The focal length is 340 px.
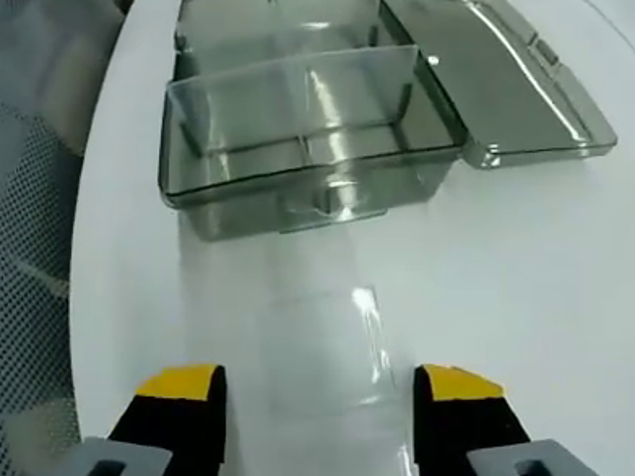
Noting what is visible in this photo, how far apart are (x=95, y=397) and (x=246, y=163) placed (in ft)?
0.457

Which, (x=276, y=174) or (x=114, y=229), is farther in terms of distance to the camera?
(x=114, y=229)

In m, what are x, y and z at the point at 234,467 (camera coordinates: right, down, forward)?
(-0.033, 0.094, 0.115)

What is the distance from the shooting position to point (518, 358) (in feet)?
0.420

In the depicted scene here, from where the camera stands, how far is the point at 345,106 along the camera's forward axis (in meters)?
0.161

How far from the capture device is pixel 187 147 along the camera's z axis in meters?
0.147

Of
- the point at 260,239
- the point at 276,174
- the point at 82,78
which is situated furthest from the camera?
the point at 82,78

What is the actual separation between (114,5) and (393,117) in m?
0.297

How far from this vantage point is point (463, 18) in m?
0.183

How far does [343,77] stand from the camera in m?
0.141

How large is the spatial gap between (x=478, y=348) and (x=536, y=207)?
0.083 m

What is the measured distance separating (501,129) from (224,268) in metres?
0.145

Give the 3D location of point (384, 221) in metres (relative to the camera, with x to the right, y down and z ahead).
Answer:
(0.030, -0.007, 0.155)

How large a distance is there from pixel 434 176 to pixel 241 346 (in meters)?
0.105

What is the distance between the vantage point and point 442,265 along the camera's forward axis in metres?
0.146

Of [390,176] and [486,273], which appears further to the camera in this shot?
[486,273]

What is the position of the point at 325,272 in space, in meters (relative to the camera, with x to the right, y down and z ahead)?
(0.003, 0.015, 0.147)

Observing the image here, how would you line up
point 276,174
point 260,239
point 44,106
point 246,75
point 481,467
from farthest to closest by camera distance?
point 44,106 → point 260,239 → point 246,75 → point 276,174 → point 481,467

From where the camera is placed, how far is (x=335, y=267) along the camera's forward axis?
0.484 feet

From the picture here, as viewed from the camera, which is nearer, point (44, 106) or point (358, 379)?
point (358, 379)

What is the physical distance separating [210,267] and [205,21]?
16.0cm

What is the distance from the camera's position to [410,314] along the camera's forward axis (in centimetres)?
13.9

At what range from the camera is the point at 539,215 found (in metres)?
0.154
